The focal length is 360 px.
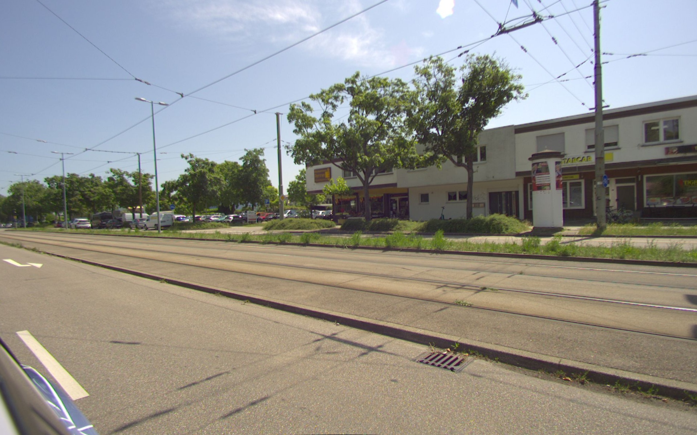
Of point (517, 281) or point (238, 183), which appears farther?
point (238, 183)

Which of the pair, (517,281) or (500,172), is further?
(500,172)

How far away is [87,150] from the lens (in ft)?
70.1

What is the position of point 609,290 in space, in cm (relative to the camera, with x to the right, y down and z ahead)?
(438, 119, 596)

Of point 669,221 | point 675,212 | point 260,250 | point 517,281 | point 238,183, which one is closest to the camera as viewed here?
point 517,281

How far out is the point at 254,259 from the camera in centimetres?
1202

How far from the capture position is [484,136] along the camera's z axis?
90.1 feet

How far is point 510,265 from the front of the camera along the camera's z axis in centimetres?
886

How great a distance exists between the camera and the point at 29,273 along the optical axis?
10996 mm

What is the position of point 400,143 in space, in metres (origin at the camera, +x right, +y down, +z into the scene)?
(4.46, -5.47, 28.13)

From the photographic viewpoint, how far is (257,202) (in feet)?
155

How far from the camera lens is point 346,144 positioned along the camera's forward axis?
26.4m

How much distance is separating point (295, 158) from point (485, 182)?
15.4 metres

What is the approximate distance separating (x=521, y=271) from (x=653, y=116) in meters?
20.5

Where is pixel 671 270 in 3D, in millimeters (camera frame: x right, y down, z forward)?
(6768, 1094, 7454)

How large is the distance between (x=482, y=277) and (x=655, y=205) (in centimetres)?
2272

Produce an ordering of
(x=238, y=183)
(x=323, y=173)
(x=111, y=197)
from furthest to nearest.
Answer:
(x=111, y=197), (x=238, y=183), (x=323, y=173)

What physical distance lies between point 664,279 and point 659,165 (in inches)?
843

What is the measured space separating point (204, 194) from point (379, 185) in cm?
2312

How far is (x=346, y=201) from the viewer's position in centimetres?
3960

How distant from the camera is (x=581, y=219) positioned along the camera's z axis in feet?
83.1

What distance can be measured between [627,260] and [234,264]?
1032cm

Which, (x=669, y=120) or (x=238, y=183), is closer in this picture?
(x=669, y=120)
